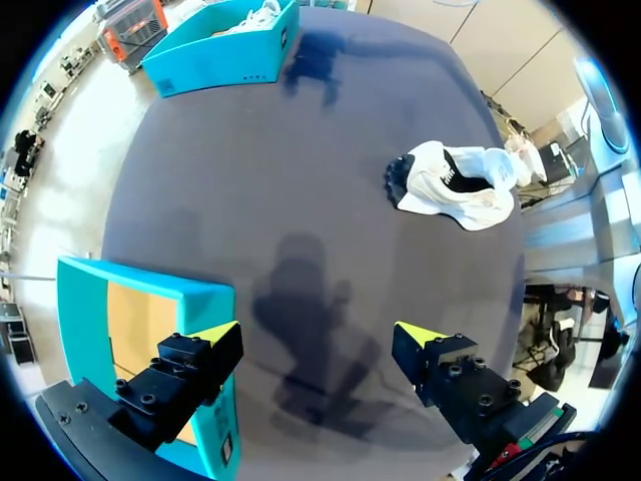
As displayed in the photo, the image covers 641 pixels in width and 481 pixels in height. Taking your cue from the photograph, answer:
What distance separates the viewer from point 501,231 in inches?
13.55

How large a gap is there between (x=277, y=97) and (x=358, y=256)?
13.22 inches

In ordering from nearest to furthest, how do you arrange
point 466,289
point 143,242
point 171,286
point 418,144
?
point 171,286, point 143,242, point 466,289, point 418,144

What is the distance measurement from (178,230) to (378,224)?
31.8 cm

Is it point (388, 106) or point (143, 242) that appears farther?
point (388, 106)

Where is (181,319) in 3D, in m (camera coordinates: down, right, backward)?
(0.062, -0.115, -0.143)

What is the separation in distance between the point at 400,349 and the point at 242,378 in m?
0.28

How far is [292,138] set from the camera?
326mm

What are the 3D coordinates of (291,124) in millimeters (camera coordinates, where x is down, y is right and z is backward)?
(-212, -48, -330)

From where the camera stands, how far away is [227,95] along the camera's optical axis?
0.33 meters

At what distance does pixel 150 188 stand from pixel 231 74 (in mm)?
281

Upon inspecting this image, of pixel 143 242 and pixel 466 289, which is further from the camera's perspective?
pixel 466 289

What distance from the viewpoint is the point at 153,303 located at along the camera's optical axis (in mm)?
261

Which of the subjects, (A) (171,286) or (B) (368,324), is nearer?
(A) (171,286)

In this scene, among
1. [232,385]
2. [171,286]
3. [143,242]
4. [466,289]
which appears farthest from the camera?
[466,289]

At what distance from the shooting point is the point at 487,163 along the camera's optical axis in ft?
0.78

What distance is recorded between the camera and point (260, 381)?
26.7 centimetres

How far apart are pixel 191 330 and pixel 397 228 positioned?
0.31 metres

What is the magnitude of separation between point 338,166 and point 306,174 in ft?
0.17

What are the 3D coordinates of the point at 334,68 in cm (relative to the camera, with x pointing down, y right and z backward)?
(-40.9, 3.5, -36.5)

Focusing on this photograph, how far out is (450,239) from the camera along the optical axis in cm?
32.6

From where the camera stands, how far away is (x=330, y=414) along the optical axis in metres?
0.27

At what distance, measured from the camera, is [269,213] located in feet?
1.00
